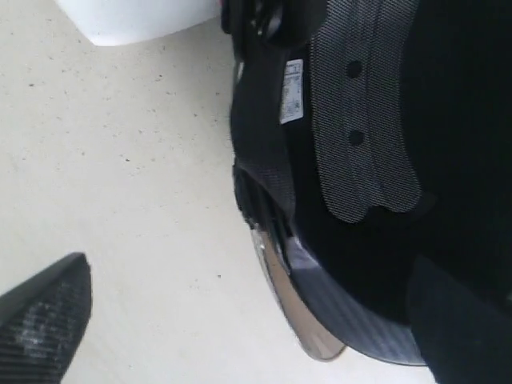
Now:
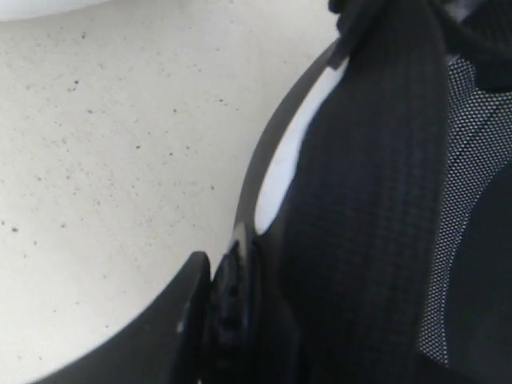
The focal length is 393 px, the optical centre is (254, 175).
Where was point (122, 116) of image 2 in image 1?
[189, 96]
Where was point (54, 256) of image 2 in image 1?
[148, 178]
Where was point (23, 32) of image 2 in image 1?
[135, 46]
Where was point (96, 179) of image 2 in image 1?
[172, 134]
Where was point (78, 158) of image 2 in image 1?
[162, 121]
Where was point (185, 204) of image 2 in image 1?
[225, 153]
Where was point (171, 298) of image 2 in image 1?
on the gripper
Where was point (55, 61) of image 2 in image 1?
[152, 63]
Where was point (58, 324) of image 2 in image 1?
[149, 218]
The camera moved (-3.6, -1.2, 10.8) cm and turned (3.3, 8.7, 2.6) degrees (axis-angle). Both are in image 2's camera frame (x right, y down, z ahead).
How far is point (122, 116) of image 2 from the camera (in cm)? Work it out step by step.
Same point in image 1: (189, 96)
Lens distortion: small
With the camera's turn undone = (189, 96) rotated by (-3.3, -8.7, -2.6) degrees = (123, 121)
Parallax in y = 121 - 116 = 5 px, too small to triangulate
Depth ≈ 18.3 cm
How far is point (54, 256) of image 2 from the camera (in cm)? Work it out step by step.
Same point in image 1: (148, 178)
Lens distortion: small
With the camera's turn undone = (148, 178) rotated by (-3.3, -8.7, -2.6) degrees = (81, 208)
Parallax in y = 208 - 256 = -48 px
Pixels from centre = 208 - 175 = 33 px
Depth = (focal length · move down - pixels from centre · move ahead) / parallax = (393 · (-1.2) - 33 · 10.8) / (-48) = (-471.6 - 356.4) / (-48) = -828 / (-48) = 17.2 cm
